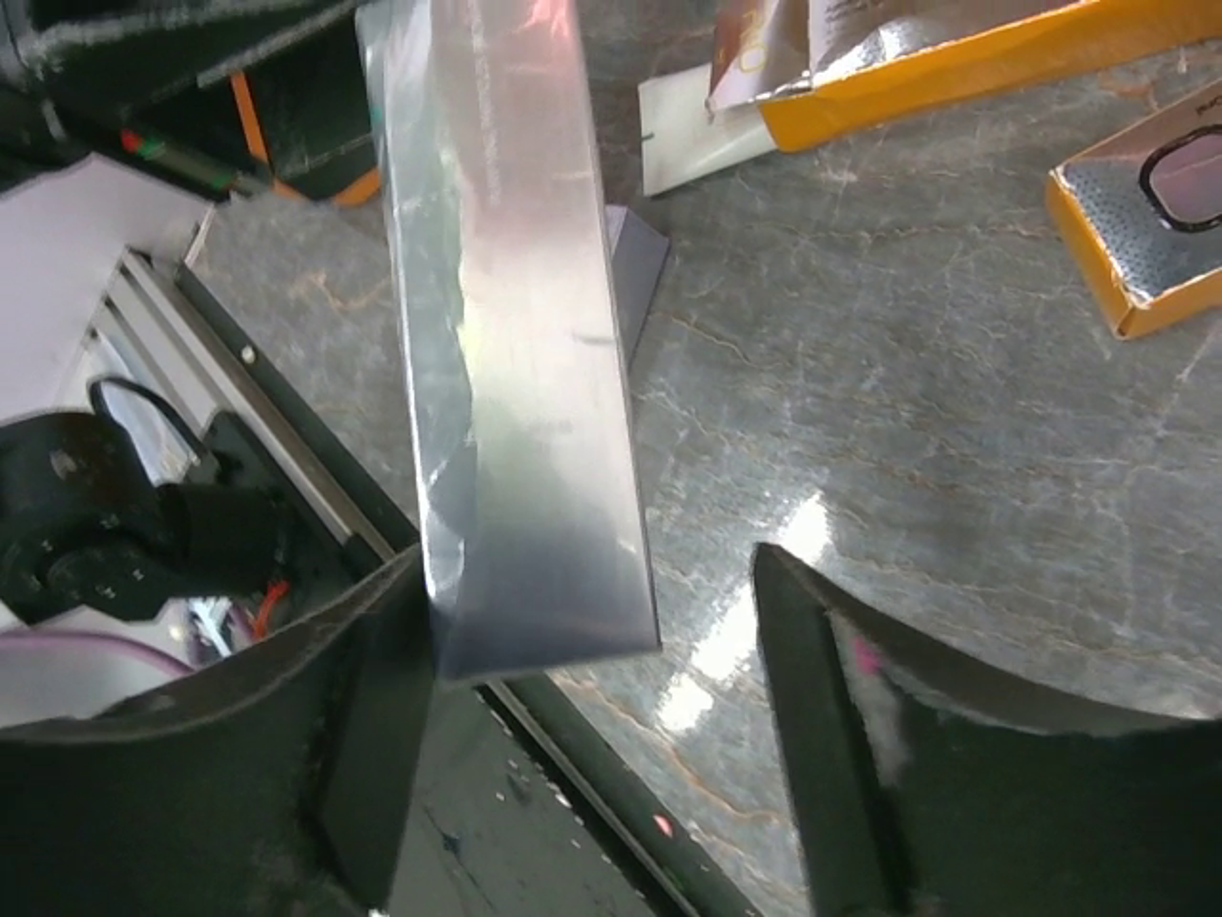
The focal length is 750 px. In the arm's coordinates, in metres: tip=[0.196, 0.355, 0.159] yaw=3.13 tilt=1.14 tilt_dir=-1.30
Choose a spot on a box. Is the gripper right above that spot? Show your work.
Box: pixel (1135, 201)
Spot straight below the gripper: (597, 564)
Error right in the image ≈ 0.108 m
Error up in the image ≈ 0.095 m
Image right, in the arm's axes = (cos(yaw), sin(yaw)) = (cos(3.13), sin(3.13)) = (-1.000, 0.012)
Image up, in the arm's axes = (-sin(yaw), cos(yaw)) = (-0.012, -1.000)
Move = error right × image right + error up × image up = 0.108 × (-1.000, 0.012) + 0.095 × (-0.012, -1.000) = (-0.109, -0.094) m
New position = tip + move = (0.196, 0.355) + (-0.109, -0.094) = (0.087, 0.261) m
Distance to move = √((-0.109)² + (-0.094)²) = 0.144 m
Lined up (within 0.02 m)? 0.144 ≥ 0.02, so no
